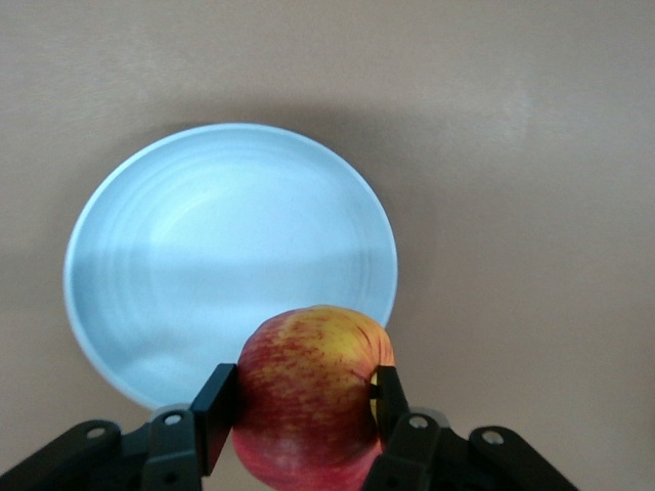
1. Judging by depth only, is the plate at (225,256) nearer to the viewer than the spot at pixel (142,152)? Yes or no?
no
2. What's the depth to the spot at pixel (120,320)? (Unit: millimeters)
244mm
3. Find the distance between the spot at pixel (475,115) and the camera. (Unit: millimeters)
275mm
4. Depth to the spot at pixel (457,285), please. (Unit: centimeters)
31.8cm
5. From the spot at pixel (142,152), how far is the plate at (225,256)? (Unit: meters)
0.080m
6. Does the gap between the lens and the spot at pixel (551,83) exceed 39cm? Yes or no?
no
